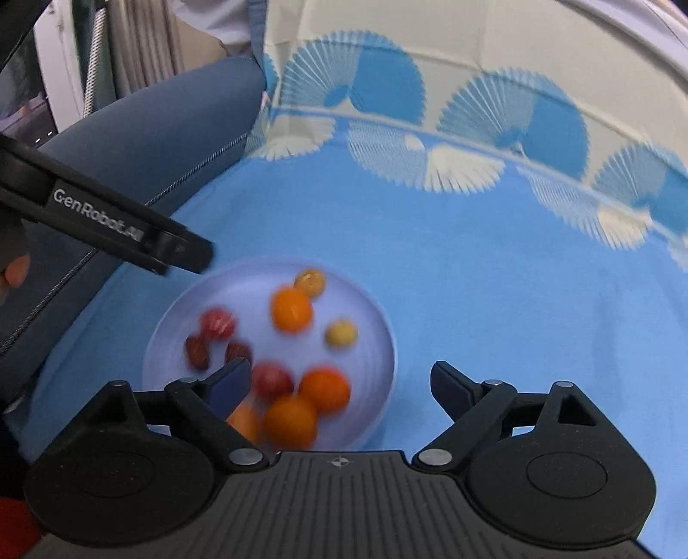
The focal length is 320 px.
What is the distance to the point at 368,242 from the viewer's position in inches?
13.86

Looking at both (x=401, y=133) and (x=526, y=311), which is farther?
(x=401, y=133)

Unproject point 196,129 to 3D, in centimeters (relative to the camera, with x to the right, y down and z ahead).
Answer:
(-20.9, -22.9, 38.9)

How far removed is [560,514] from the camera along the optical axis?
34 mm

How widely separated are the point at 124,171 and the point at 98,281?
13.2 cm

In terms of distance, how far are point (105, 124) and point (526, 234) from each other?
1.834 feet

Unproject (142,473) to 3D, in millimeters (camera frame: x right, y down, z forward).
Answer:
(-38, 35, 45)

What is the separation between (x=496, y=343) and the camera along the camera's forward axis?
262 mm

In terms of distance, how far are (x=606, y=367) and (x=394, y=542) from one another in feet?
1.054

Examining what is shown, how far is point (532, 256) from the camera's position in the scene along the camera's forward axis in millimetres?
333

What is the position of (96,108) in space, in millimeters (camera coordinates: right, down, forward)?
(-609, -446, 525)

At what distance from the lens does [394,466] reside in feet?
0.182

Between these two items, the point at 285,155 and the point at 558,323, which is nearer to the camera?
the point at 558,323

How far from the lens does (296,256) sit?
337mm

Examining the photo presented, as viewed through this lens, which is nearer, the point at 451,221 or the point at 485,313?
the point at 485,313

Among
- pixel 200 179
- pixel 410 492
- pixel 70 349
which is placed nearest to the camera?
pixel 410 492

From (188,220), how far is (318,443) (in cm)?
31.2

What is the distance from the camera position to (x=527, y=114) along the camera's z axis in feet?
1.332

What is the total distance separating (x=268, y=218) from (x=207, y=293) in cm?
14.4

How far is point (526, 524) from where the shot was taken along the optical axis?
34mm

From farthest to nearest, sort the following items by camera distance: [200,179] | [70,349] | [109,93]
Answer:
[109,93] > [200,179] > [70,349]

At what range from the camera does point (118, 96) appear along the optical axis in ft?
1.945

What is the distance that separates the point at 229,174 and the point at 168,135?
125 millimetres
